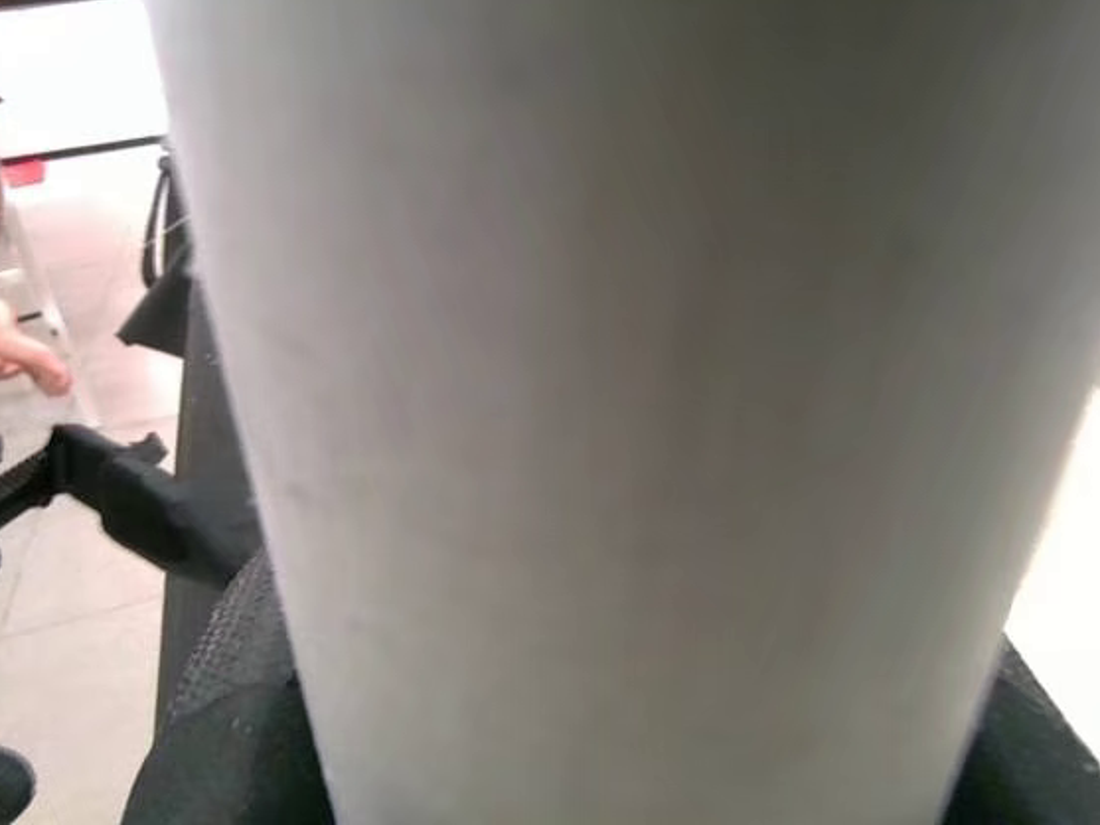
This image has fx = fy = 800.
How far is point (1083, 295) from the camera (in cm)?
4.3
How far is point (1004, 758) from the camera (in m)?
0.06
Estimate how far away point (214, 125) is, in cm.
4.4
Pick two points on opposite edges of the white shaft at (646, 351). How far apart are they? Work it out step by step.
Physical size ≈ 5.3 cm
Opposite edges: (222, 351), (1097, 351)
Size in pixels = 1097 - 222 = 875 px
